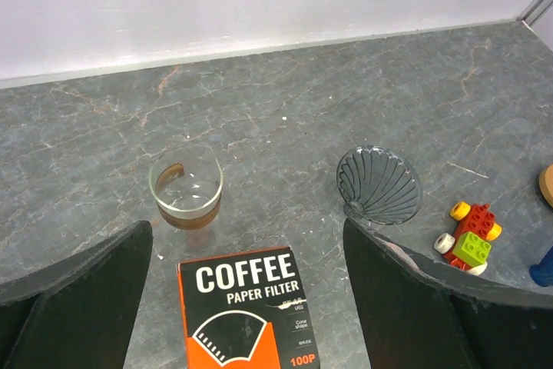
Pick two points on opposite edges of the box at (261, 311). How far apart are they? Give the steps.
Real size ≈ 13.2 cm
Edge pixels: (182, 321), (307, 306)
Size in the image = √((307 - 182)² + (321 - 306)²) = 126 px
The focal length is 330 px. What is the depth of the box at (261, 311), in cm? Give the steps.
Depth = focal length · real size / size in the image = 330 · 13.2 / 126 = 34.6 cm
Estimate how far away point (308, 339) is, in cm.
34.3
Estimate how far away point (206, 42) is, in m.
0.58
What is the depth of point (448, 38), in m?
0.68
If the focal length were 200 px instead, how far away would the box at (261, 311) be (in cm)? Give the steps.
Depth = focal length · real size / size in the image = 200 · 13.2 / 126 = 21.0 cm
